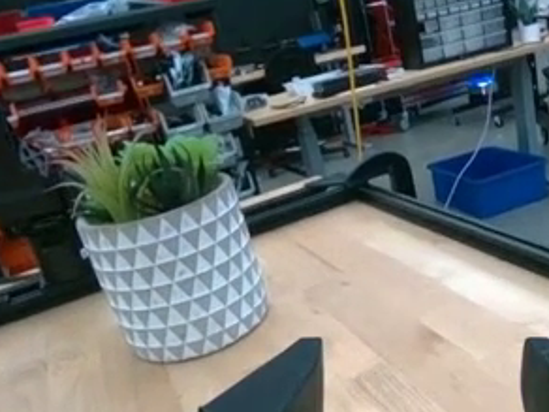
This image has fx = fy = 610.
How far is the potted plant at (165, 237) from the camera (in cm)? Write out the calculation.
Real size ≈ 17.8 cm
Edges: (134, 142), (204, 355)
Apparent size = √((204 − 134)² + (355 − 142)²) = 224 px
Distance = focal length × real size / apparent size = 610 × 17.8 / 224 = 48.5 cm
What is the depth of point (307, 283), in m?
0.590
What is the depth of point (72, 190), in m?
0.653
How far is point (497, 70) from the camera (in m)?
3.441
